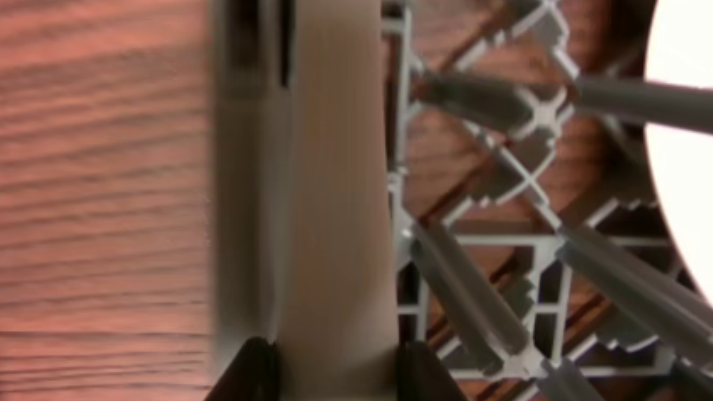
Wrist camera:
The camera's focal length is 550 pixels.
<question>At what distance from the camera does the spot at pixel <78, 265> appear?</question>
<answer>0.201 m</answer>
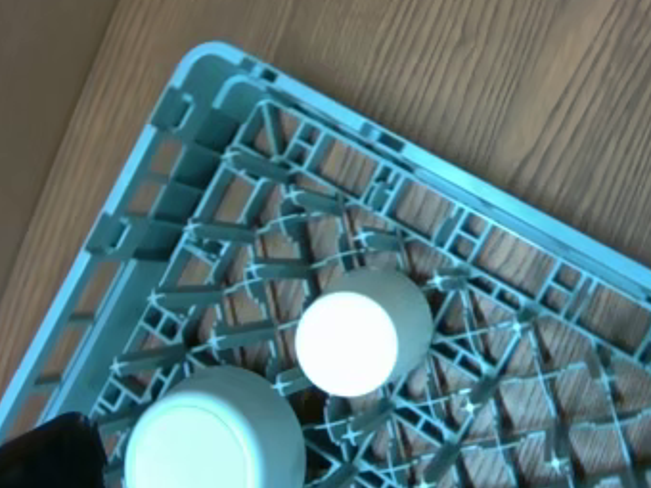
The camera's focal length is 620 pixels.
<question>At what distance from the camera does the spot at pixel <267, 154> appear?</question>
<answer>0.493 m</answer>
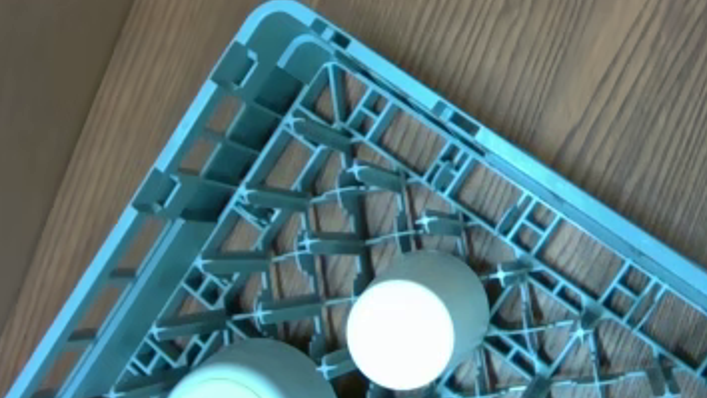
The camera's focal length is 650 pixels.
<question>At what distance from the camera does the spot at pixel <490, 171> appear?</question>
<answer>0.441 m</answer>
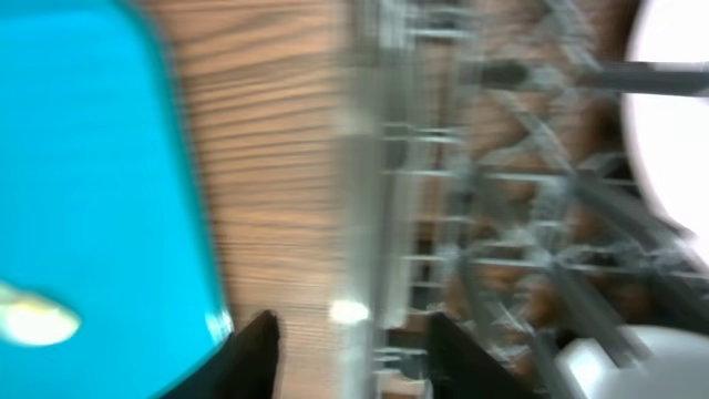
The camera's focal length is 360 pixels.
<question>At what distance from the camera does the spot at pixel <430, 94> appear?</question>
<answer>0.201 m</answer>
